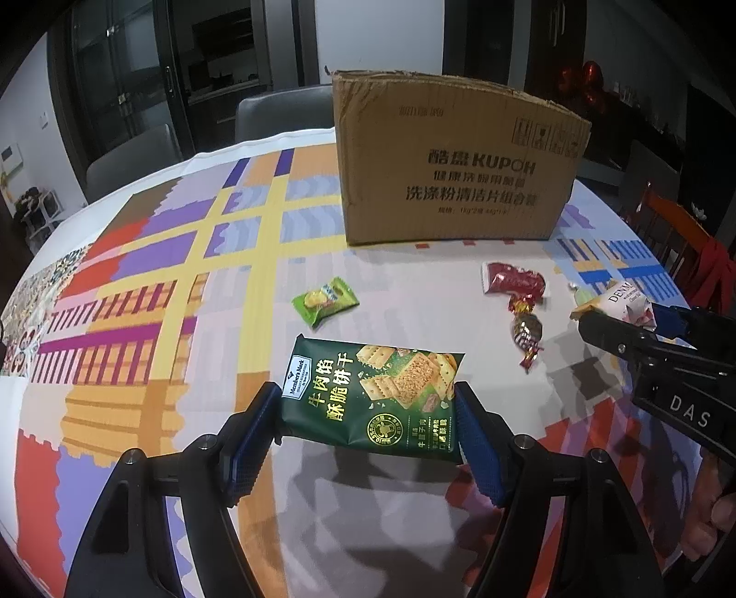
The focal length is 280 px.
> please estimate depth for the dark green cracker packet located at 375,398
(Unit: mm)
About 110 millimetres.
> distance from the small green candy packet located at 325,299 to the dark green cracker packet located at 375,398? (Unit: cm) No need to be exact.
Around 11 centimetres, point to point.
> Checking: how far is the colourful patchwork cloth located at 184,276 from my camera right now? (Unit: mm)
Approximately 249 millimetres.
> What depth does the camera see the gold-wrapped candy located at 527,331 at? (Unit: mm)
About 179 millimetres.
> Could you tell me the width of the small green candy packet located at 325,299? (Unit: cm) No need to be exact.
Somewhere near 2 centimetres.
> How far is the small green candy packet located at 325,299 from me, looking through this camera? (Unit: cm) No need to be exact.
Roughly 21 centimetres from the viewpoint.
